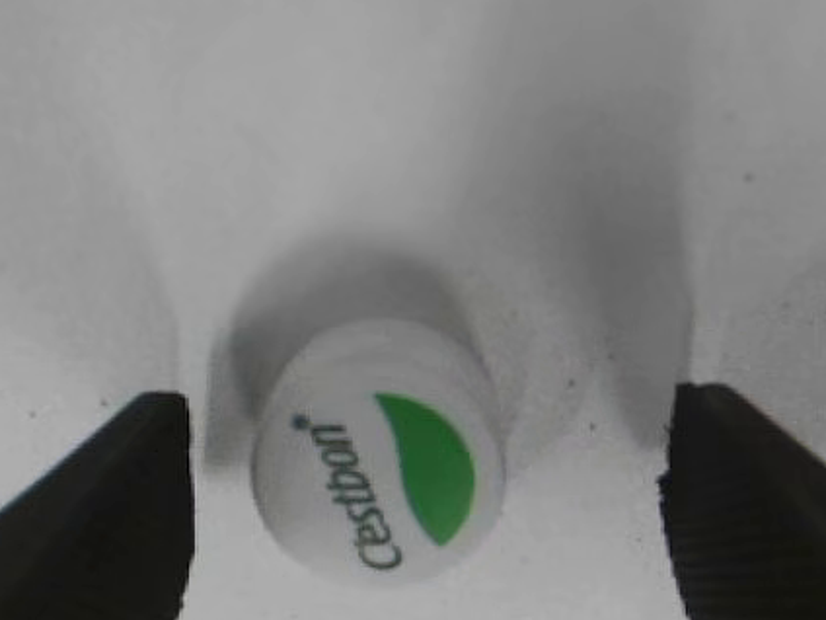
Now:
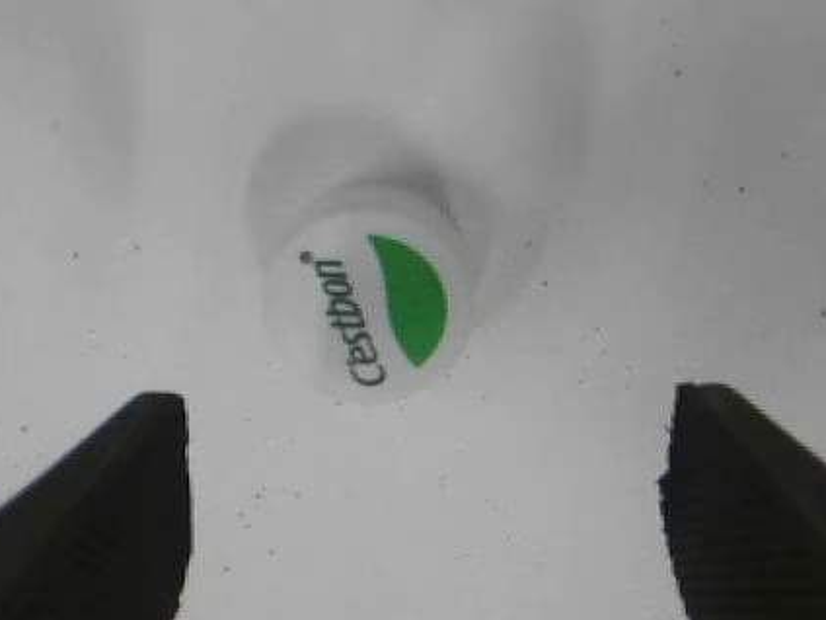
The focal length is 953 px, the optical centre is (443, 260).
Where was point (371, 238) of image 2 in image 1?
[379, 397]
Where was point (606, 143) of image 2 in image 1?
[664, 262]
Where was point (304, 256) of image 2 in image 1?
[299, 421]
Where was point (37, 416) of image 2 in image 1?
out of view
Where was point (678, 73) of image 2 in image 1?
[751, 176]
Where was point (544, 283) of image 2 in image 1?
[592, 428]
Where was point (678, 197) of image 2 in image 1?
[755, 323]
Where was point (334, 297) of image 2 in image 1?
[336, 468]
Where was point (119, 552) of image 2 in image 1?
on the gripper
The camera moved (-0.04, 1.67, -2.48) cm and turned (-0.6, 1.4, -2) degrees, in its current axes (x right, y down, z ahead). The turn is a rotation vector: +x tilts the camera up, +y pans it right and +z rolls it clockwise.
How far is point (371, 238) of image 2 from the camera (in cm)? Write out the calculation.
Match in image 1: (379, 397)
Lens distortion: small
Corrected for the turn = (379, 397) rotated by (0.6, -1.4, 2) degrees = (351, 384)
Shift in y = 384 - 238 = 146 px
Pixels from centre = 384 - 260 = 124 px
Depth = (focal length * move down - pixels from centre * move ahead) / shift = (953 * 1.67 - 124 * (-2.48)) / 146 = (1591.51 - (-307.52)) / 146 = 1899.03 / 146 = 13.0 cm
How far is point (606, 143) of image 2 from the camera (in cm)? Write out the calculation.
Match in image 1: (664, 262)
Lens distortion: small
Corrected for the turn = (664, 262) rotated by (0.6, -1.4, 2) degrees = (640, 259)
Shift in y = 259 - 143 = 116 px
Pixels from centre = 259 - 260 = -1 px
Depth = (focal length * move down - pixels from centre * move ahead) / shift = (953 * 1.67 - (-1) * (-2.48)) / 116 = (1591.51 - 2.48) / 116 = 1589.03 / 116 = 13.7 cm
